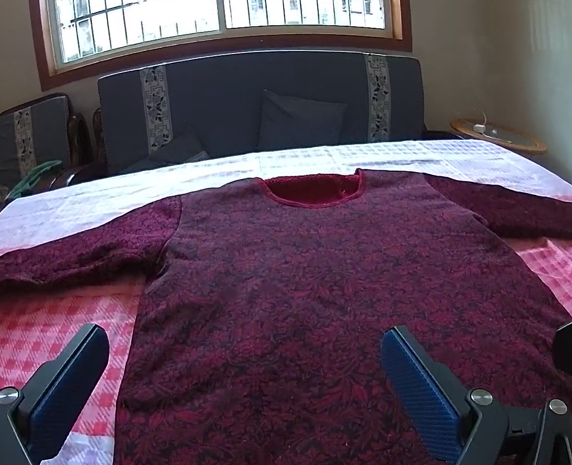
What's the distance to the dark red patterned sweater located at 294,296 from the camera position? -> 294 millimeters.
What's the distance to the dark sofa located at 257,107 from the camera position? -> 1331 millimeters.
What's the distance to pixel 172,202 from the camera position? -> 461 millimeters.
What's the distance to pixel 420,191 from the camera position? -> 485 millimeters.
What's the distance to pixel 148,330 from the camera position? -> 262 millimeters.
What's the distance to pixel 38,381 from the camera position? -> 60 millimeters.
